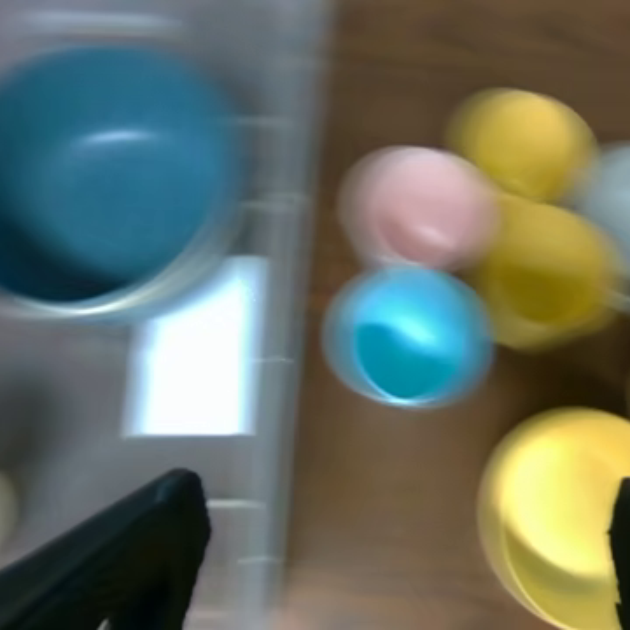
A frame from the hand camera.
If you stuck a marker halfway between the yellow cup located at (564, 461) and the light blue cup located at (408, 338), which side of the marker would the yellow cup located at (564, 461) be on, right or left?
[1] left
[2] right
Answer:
2
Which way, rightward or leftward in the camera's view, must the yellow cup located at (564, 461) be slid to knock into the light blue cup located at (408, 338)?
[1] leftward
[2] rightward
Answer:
1
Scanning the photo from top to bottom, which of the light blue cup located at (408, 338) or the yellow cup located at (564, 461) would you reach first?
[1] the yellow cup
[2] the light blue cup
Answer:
2
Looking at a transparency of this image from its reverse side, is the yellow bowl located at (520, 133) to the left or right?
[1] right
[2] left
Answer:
2
